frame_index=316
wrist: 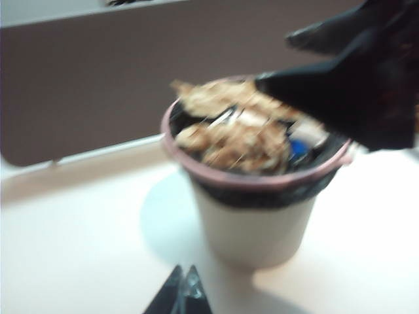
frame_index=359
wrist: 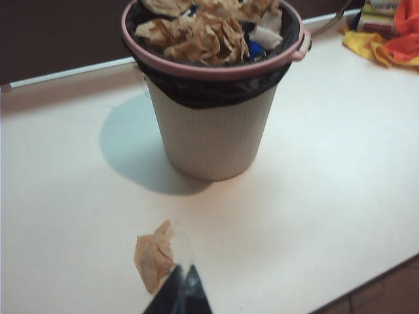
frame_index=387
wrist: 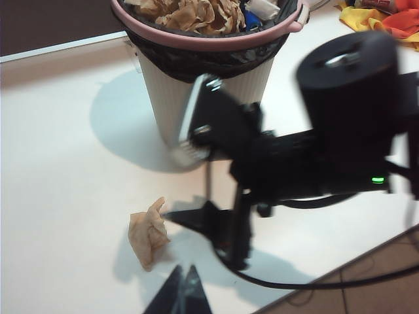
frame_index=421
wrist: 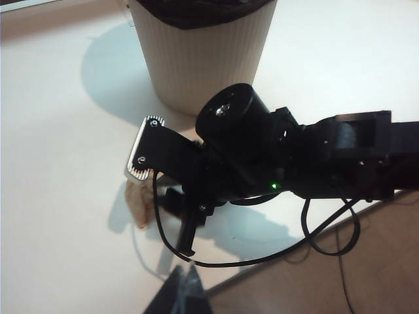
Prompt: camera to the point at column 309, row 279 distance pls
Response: Looks like 43.6 inches.

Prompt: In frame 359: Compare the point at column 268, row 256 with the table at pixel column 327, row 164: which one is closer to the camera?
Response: That's the point at column 268, row 256.

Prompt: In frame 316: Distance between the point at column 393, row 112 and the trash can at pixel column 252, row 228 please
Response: Straight line: 11.5 inches.

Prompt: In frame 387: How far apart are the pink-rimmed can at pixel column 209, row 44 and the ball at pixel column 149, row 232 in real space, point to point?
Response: roughly 10.3 inches

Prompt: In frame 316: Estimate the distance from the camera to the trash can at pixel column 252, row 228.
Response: Roughly 16.2 inches from the viewpoint.

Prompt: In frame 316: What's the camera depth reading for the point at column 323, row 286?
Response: Approximately 19.3 inches.

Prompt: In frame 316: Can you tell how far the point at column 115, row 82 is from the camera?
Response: Around 25.9 inches.

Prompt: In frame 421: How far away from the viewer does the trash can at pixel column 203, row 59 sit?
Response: The camera is 15.8 inches from the trash can at pixel column 203, row 59.

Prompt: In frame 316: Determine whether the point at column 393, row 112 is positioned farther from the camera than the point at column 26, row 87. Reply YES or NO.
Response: NO

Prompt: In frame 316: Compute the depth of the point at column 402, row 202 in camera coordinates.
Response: Estimated at 23.9 inches.

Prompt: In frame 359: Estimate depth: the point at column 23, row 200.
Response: About 20.7 inches from the camera.

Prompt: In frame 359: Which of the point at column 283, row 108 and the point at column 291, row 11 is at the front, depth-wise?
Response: The nearer one is the point at column 291, row 11.

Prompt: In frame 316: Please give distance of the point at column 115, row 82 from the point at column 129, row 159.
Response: The distance is about 8.0 inches.

